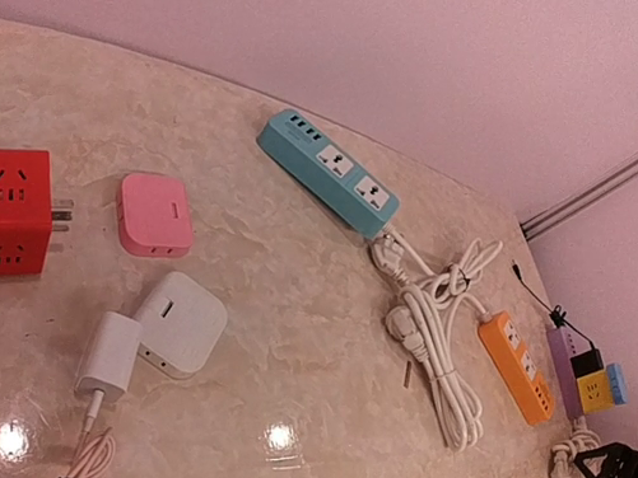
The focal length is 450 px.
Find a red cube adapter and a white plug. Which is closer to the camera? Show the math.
Red cube adapter: pixel (3, 205), depth ≈ 20.5 cm
White plug: pixel (184, 319), depth ≈ 29.8 cm
Compare the depths: 20.5 < 29.8
Closer to the camera: red cube adapter
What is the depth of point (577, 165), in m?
0.708
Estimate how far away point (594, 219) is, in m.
0.788
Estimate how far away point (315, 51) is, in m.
0.449
